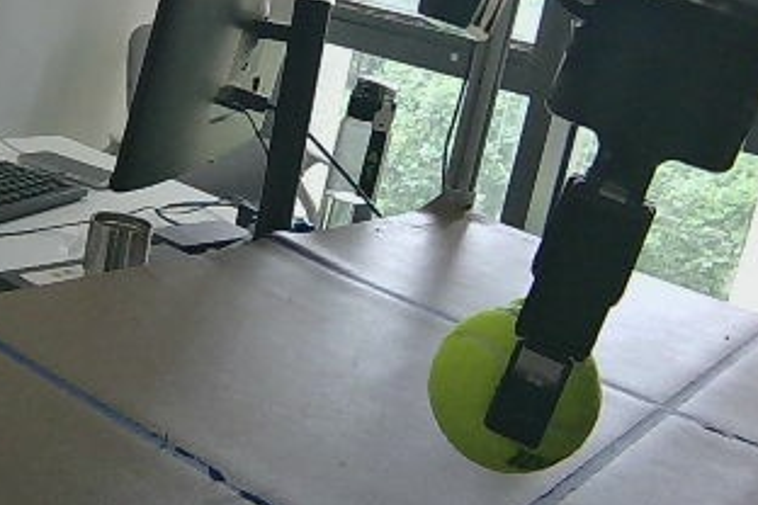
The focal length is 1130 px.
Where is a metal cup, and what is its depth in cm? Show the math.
Location: (117, 236)
Edges: (86, 240), (146, 249)
Size in pixels = sqrt((146 - 86)**2 + (249 - 240)**2) = 61 px
Physical size ~ 5.4 cm
Depth = focal length * physical size / size in pixels = 1130 * 5.4 / 61 = 100.0 cm
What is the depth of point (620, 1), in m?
0.417
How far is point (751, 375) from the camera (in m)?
1.000
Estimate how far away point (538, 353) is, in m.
0.415
